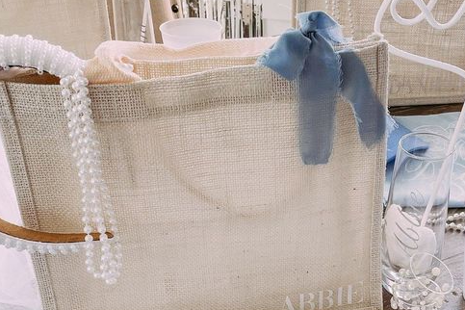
Operator: Can you measure the blue velvet bow at (325, 84) to the burlap tote bag at (200, 202) in centimetres? Number only.
Robot: 14
Operator: what depth is the blue velvet bow at (325, 84) at
Report lengths in centimetres. Number only.
Robot: 67
